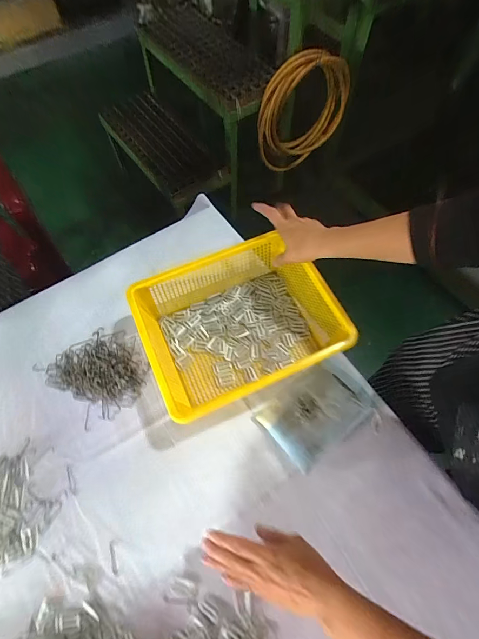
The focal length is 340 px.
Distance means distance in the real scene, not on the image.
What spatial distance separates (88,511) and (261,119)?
123.7cm

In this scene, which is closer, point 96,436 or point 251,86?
point 96,436

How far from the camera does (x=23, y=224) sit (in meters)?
0.87

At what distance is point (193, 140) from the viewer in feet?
4.62

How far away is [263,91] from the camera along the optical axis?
114.9cm

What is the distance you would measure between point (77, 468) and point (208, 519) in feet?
0.71

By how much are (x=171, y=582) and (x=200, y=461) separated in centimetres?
15.6

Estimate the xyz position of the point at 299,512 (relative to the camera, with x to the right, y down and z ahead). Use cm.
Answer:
(8.9, 28.5, 50.2)

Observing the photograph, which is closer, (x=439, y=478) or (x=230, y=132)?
(x=439, y=478)

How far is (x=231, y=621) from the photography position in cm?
44.4

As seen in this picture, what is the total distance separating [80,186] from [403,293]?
1537mm

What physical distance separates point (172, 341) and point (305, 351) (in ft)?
0.79

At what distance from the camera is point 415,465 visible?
1.726ft

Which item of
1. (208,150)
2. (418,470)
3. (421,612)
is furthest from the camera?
(208,150)

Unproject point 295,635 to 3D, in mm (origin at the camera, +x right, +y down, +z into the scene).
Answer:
(73, 411, 441)

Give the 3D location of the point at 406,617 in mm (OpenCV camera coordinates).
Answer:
(216, 386, 440)

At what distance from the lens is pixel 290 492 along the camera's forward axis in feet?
1.68

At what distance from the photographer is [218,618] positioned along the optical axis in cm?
44.4

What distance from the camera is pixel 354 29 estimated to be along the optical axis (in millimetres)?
1241

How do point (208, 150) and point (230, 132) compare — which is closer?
point (230, 132)

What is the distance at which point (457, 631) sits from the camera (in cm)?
43.7

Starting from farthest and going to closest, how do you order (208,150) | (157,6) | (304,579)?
(157,6) → (208,150) → (304,579)

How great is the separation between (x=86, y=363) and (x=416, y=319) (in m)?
1.16
